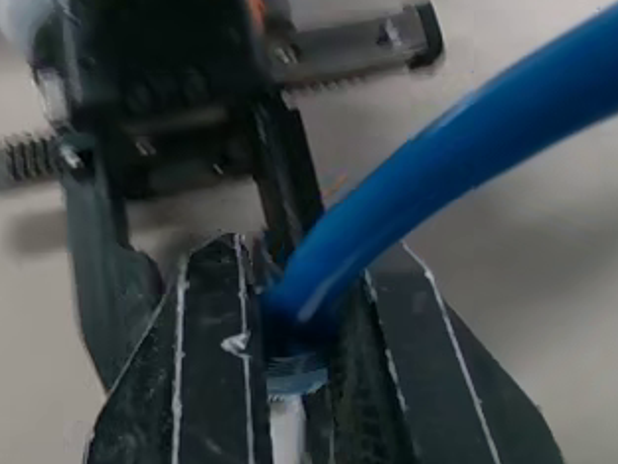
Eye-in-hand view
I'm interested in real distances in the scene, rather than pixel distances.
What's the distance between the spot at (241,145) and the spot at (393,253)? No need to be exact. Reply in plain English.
It's about 7 cm.
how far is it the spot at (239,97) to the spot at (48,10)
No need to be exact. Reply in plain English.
~3 cm
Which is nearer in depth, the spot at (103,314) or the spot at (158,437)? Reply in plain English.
The spot at (158,437) is closer to the camera.
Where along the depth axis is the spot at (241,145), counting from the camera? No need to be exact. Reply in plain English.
15 cm from the camera.
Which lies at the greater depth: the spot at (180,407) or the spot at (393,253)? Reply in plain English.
The spot at (393,253) is farther.
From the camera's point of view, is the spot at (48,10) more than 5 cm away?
yes
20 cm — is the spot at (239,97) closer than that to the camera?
yes
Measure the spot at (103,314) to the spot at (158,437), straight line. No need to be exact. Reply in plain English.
approx 7 cm
